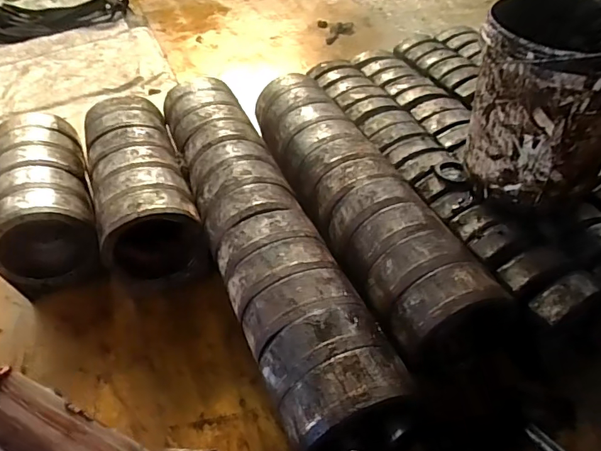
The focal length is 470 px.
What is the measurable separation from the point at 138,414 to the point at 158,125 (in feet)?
2.457

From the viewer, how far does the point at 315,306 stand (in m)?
0.790

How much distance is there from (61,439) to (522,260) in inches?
33.51

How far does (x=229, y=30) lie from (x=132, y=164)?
1.270 meters

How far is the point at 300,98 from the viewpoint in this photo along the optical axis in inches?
50.30

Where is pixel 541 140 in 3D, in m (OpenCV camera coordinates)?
(0.430, -0.151, 0.833)

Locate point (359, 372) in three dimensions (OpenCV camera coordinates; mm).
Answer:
(89, 219, 690)

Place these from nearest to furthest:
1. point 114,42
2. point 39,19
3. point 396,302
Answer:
point 396,302, point 114,42, point 39,19

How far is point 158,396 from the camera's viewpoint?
940 millimetres

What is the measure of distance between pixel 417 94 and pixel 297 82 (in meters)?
0.335

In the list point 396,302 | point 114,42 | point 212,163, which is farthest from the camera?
point 114,42

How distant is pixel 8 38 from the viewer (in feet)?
7.508

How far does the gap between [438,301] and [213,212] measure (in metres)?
0.507

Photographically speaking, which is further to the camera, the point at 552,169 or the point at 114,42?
the point at 114,42

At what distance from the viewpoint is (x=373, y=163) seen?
105.2 centimetres

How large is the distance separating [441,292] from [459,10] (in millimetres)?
1732

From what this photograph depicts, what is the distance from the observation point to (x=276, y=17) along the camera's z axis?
2260 mm

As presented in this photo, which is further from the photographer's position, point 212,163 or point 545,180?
point 212,163

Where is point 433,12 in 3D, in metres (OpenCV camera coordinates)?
(0.583, -0.924, 2.098)

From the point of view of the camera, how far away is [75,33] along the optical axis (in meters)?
2.264

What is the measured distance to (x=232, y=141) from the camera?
1145mm

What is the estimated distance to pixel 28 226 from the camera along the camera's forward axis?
1.147 m

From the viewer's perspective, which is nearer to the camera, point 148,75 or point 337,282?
point 337,282
